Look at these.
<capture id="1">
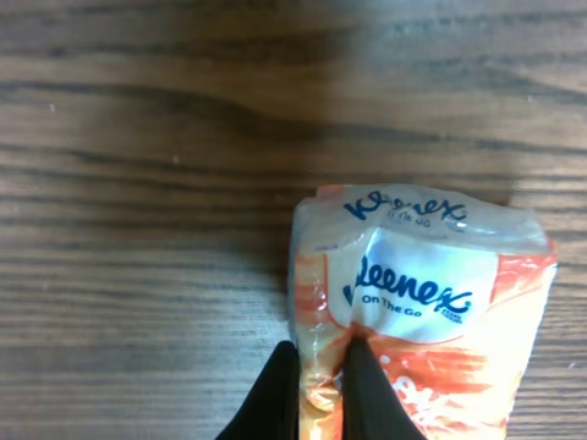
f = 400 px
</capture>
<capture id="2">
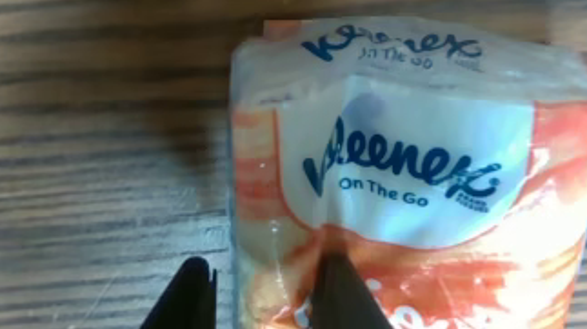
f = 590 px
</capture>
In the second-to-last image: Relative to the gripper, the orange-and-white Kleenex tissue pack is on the right.
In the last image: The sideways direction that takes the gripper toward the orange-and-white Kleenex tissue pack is right.
